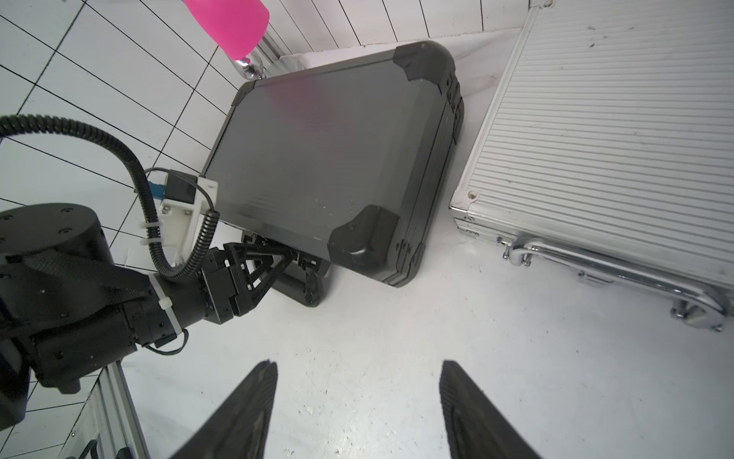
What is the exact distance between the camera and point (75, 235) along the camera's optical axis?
0.167 m

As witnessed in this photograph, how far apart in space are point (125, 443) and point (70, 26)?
611 millimetres

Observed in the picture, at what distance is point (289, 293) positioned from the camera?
1.069ft

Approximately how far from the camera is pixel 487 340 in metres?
0.222

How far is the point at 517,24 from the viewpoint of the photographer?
0.313m

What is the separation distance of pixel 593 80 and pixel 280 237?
289 mm

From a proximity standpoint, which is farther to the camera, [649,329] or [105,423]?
[105,423]

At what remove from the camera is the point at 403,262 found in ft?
0.760

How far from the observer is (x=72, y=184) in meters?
0.436

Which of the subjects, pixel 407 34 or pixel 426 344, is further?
pixel 407 34

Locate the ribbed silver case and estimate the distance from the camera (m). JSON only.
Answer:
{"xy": [620, 131], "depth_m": 0.171}

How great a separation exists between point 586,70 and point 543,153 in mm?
70

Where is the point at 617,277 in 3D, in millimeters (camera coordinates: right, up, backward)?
(161, -28, -159)

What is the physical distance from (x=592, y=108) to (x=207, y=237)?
0.309 m

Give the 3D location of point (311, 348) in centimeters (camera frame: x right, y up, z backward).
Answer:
(-5.6, -13.2, -30.6)

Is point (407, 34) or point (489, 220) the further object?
point (407, 34)

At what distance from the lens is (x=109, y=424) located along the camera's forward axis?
0.453m

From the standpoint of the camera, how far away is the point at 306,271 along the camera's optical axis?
12.31 inches
